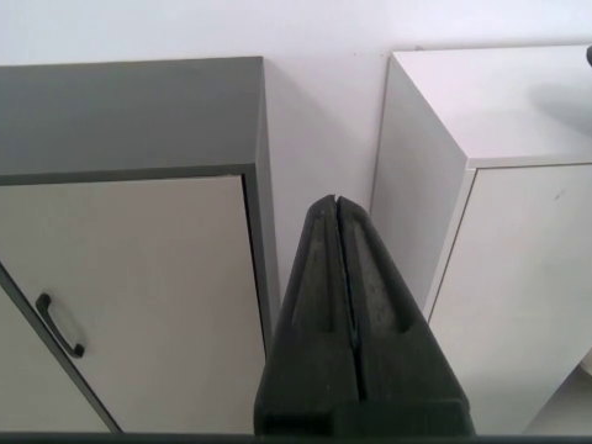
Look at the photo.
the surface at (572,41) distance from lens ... 53.4 cm
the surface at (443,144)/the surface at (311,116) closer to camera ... the surface at (443,144)
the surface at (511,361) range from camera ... 54.5 cm
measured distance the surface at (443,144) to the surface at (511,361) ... 35.0 cm
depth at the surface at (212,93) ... 43.2 cm
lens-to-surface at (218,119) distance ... 38.3 cm
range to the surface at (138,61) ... 51.8 cm
